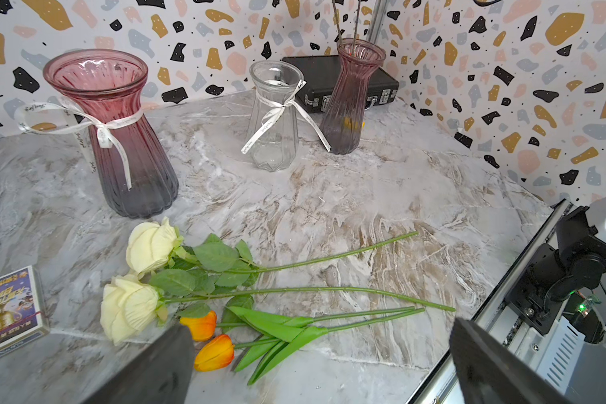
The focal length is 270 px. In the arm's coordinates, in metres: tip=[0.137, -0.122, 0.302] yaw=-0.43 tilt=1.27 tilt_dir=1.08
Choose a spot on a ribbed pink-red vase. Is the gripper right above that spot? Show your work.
Ribbed pink-red vase: at (109, 132)
Where the gripper would land: below the picture
Gap right in the picture ~ -0.238 m
Gap up in the picture ~ 0.243 m
Picture right, in the arm's axes = (cos(yaw), sin(yaw)) = (cos(-0.43), sin(-0.43)) = (0.909, -0.417)
Picture up, in the arm's axes = (-sin(yaw), cos(yaw)) = (0.417, 0.909)
Move = gap right * picture right + gap up * picture up = -0.238 * (0.909, -0.417) + 0.243 * (0.417, 0.909) = (-0.115, 0.320) m
Goal = tip + move = (0.137, -0.122) + (-0.115, 0.320) = (0.022, 0.198) m
Length of the move = sqrt((-0.115)**2 + 0.320**2) = 0.340 m
Lined up (within 0.02 m)? 0.340 >= 0.02, so no
